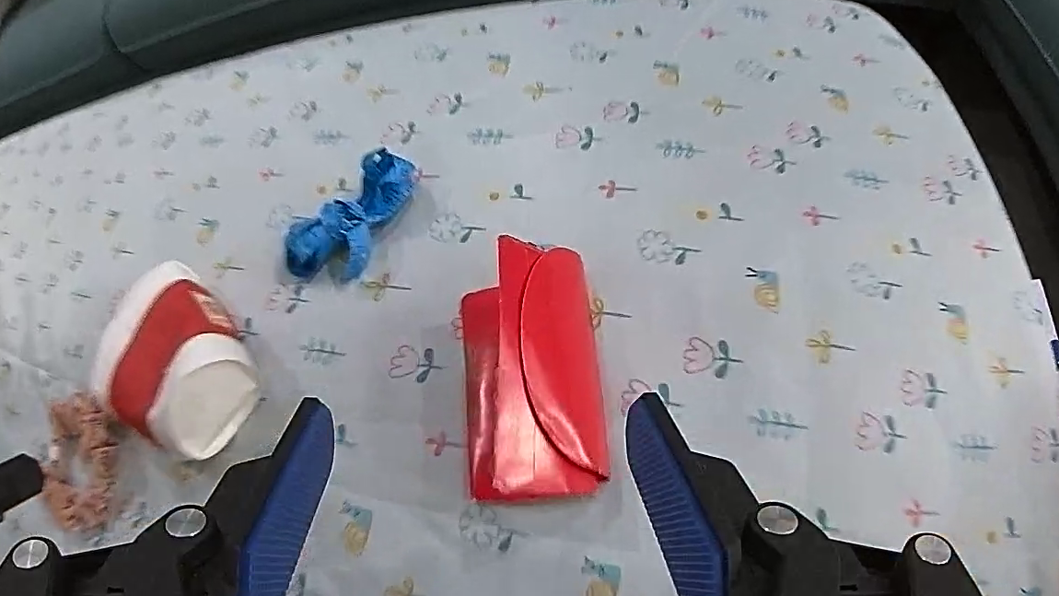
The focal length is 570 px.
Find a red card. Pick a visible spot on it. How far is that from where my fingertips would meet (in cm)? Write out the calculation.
Where the fingertips would meet: pixel (484, 425), depth ≈ 12.9 cm
Red card: pixel (534, 397), depth ≈ 18.2 cm
Ahead = object depth − fingertip depth = 18.2 − 12.9 = 5.3 cm
Right of the fingertips ≈ 1.7 cm
Down from the fingertips ≈ 0.6 cm
Total distance = √(ahead² + right² + down²) = √(5.3² + 1.7² + 0.6²) = 5.6 cm
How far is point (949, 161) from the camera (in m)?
0.225
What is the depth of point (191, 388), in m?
0.208
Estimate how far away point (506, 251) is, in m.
0.205
